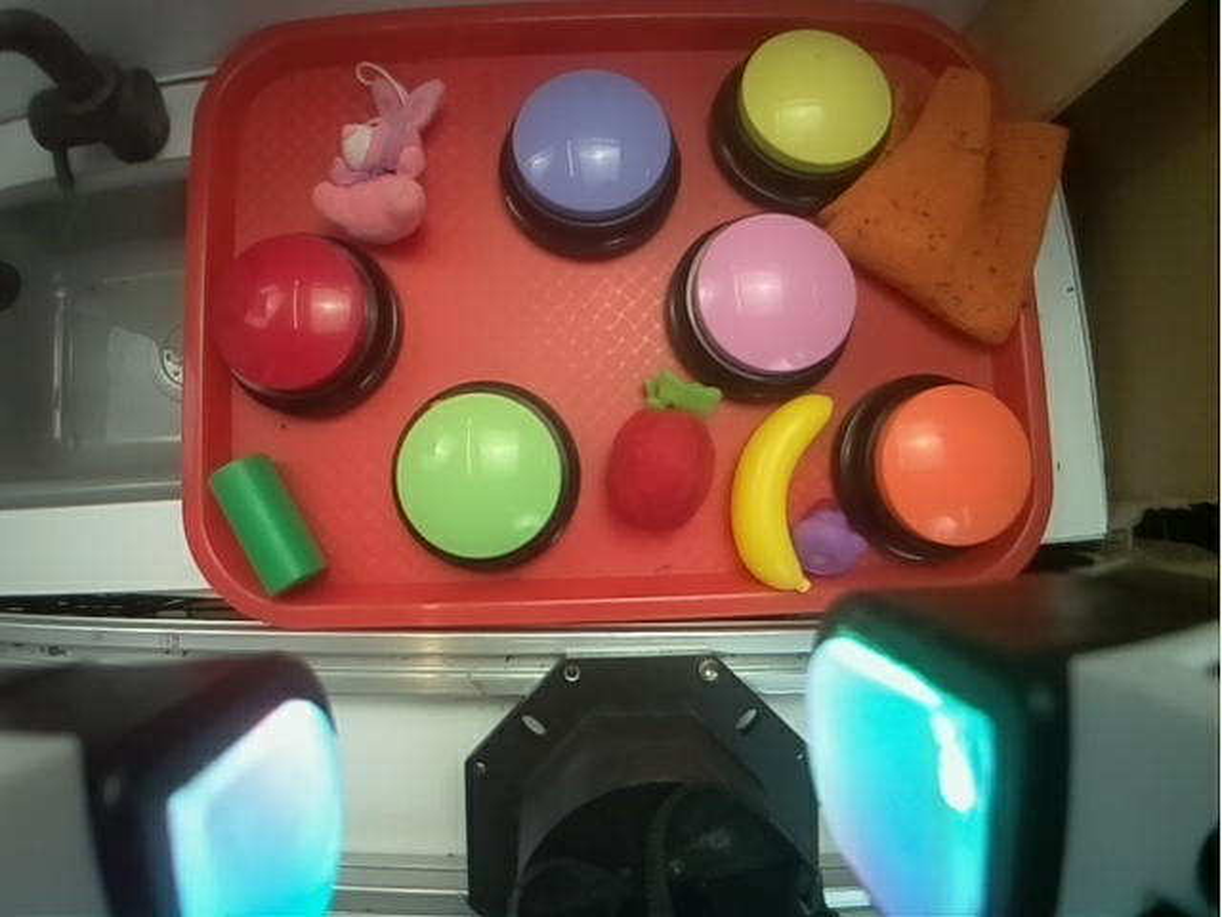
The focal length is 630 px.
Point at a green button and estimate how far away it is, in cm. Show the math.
Location: (482, 474)
Opposite edges: (394, 475), (579, 475)
Span in pixels = 579 - 394 = 185 px
Physical span ≈ 8.2 cm
Distance = focal length · physical span / span in pixels = 630 · 8.2 / 185 = 27.9 cm
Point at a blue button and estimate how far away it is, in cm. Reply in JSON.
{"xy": [594, 153], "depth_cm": 27.5}
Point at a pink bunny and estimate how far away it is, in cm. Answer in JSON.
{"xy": [377, 169], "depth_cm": 28.6}
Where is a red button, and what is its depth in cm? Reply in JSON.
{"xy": [304, 321], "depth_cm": 27.6}
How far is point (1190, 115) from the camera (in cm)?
26.1
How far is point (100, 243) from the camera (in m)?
0.310
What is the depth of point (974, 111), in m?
0.305
